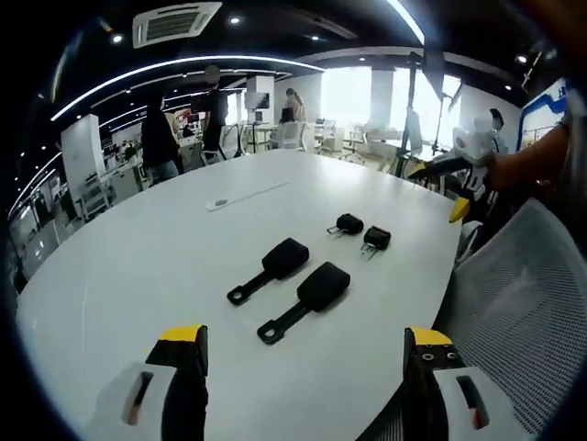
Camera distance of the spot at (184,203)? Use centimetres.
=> 55.1 centimetres
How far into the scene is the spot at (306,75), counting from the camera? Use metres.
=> 4.242 metres
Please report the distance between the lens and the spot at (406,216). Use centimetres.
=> 50.5 centimetres
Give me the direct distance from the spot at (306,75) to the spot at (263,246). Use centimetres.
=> 600.2 centimetres
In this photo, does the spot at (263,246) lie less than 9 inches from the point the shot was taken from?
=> no
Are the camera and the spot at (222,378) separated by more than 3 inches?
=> yes
